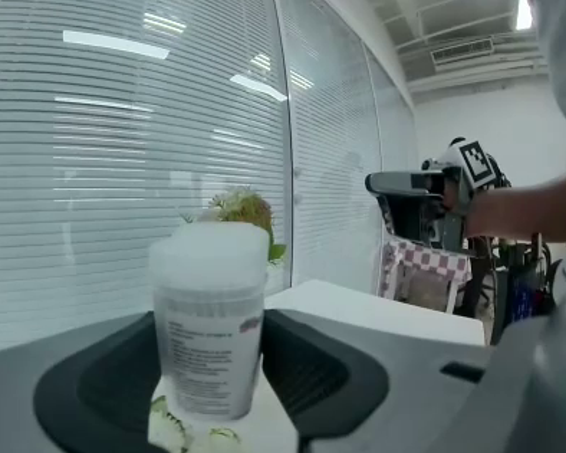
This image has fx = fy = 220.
Is it more than 3 cm from the camera to pixel (x=226, y=291)? Answer in JSON.
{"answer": true}
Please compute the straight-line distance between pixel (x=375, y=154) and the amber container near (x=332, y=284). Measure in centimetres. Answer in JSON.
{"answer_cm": null}
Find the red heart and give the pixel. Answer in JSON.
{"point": null}
Between pixel (x=273, y=253) and pixel (x=46, y=193), what's the distance? Measure in centimetres. Answer in JSON.
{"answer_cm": 44.5}
Which is closer to the camera if you compare the cotton swab container and pixel (x=405, y=265)? Answer in JSON.
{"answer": "cotton swab container"}
